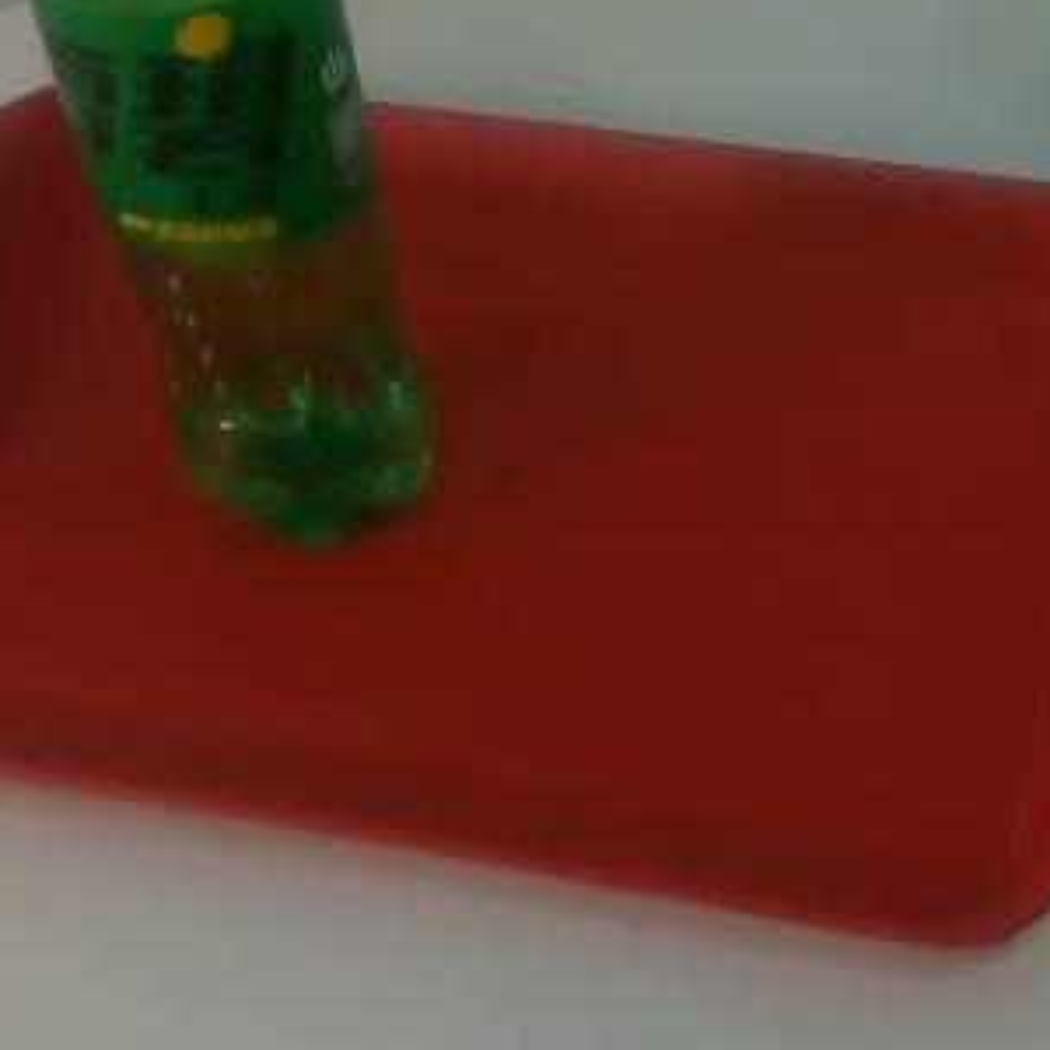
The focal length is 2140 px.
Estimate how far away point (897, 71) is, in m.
0.67
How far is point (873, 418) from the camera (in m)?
0.57
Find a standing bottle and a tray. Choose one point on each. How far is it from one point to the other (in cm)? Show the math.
Standing bottle: pixel (229, 215), depth ≈ 46.6 cm
Tray: pixel (789, 565), depth ≈ 53.4 cm
Offset across the image ≈ 14.1 cm
Depth offset = 53.4 − 46.6 = 6.8 cm
Distance = √(offset across the image² + depth offset²) = √(14.1² + 6.8²) = 15.7 cm
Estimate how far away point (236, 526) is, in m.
0.55
